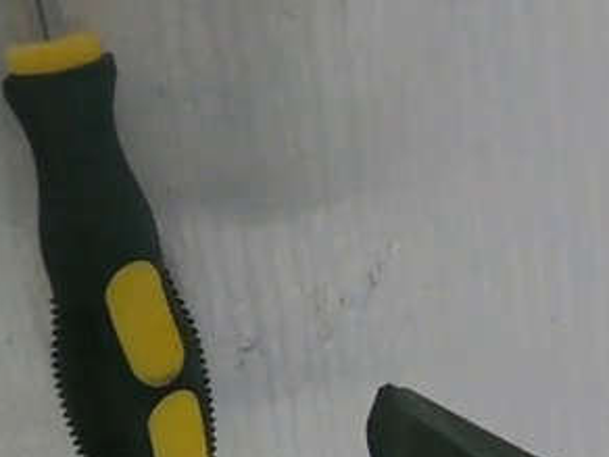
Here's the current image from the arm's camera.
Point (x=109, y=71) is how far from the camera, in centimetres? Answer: Maybe 16.2 centimetres.
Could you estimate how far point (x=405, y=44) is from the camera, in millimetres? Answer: Estimated at 183 millimetres.
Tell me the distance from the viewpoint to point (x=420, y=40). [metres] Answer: Somewhere near 0.184 metres.
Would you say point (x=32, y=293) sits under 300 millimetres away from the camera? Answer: Yes
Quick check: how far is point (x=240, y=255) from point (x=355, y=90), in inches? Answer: 1.6 inches or so.
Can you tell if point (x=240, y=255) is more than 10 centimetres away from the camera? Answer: Yes
